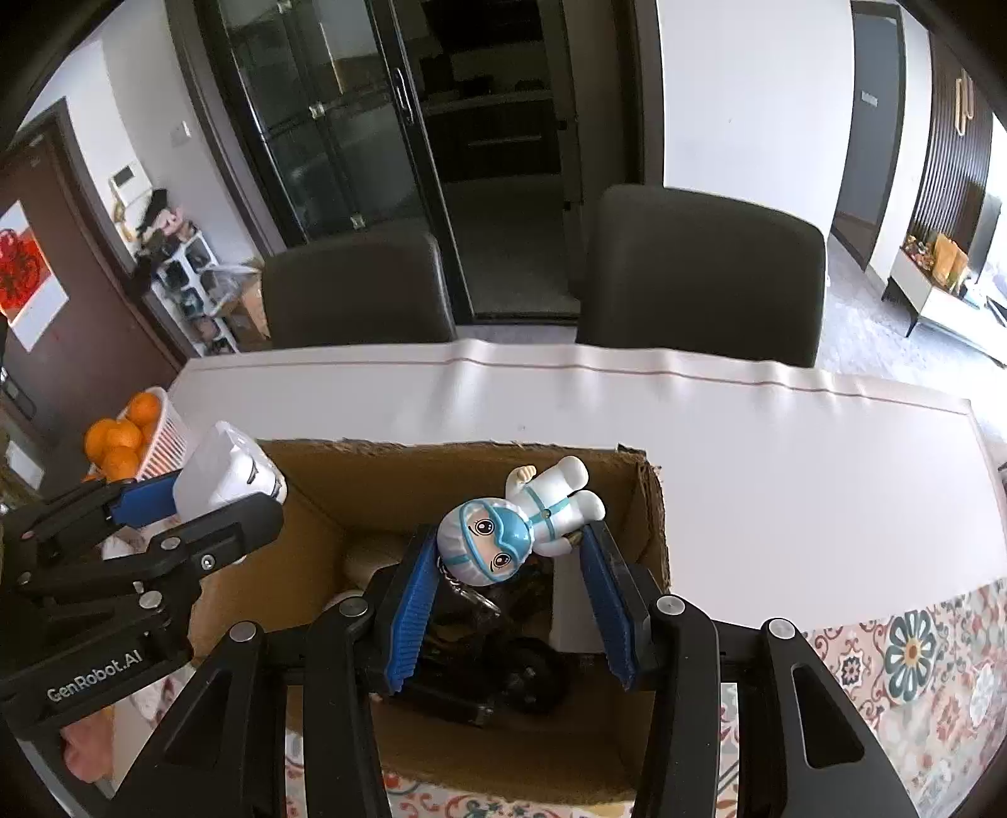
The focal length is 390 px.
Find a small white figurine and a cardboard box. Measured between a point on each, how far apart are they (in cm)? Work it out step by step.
Small white figurine: at (484, 538), depth ≈ 10.3 cm
Cardboard box: at (582, 754), depth ≈ 15.7 cm
Difference across the image ≈ 15.5 cm
Depth difference = 15.7 − 10.3 = 5.4 cm
Straight-line distance = √(difference across the image² + depth difference²) = √(15.5² + 5.4²) = 16.4 cm
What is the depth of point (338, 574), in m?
0.292
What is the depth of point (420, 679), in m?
0.221
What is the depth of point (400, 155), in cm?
103.9
